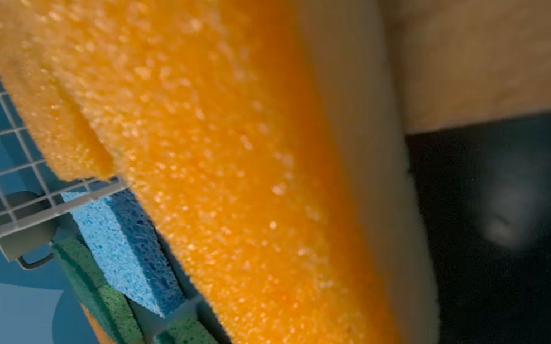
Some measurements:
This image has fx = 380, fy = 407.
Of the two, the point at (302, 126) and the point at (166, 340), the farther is the point at (166, 340).
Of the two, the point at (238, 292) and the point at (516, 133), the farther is the point at (238, 292).
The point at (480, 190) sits 6.2cm from the camera.
